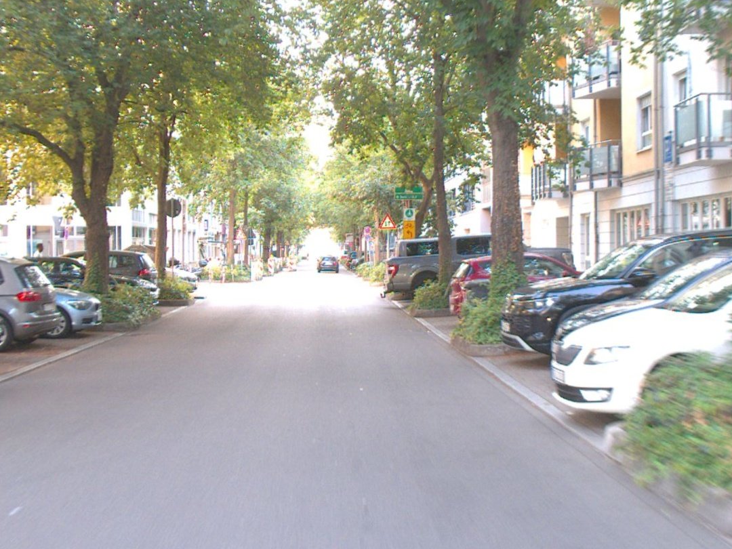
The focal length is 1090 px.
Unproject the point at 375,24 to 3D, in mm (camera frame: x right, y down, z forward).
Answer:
(257, -6522, 29794)

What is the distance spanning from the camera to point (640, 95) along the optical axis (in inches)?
1222

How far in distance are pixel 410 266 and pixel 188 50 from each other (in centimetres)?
1326

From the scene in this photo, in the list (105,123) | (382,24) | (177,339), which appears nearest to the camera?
(177,339)

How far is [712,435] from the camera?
710 cm

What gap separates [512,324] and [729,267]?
461 cm

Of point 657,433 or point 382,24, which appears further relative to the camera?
point 382,24

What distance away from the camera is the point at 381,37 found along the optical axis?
1072 inches

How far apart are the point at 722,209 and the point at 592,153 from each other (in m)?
9.45

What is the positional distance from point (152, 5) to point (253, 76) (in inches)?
191

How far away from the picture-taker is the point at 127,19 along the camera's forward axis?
22951 millimetres

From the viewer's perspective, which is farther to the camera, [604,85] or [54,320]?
[604,85]

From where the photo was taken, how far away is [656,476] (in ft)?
24.8

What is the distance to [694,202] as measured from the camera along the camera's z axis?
29.0 metres

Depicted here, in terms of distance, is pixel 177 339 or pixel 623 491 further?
pixel 177 339

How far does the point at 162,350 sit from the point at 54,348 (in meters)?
2.19

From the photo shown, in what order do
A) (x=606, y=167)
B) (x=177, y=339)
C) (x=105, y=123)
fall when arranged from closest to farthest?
(x=177, y=339) < (x=105, y=123) < (x=606, y=167)

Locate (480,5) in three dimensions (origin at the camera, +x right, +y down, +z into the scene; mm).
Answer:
(1796, -4030, 17184)

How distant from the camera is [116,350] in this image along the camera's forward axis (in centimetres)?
1873

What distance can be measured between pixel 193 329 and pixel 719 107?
12222mm

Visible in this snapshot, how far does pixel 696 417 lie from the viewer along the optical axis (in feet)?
25.0

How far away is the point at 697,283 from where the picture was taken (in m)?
11.0

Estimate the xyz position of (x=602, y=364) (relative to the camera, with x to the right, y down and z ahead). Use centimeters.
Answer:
(211, 77, 984)
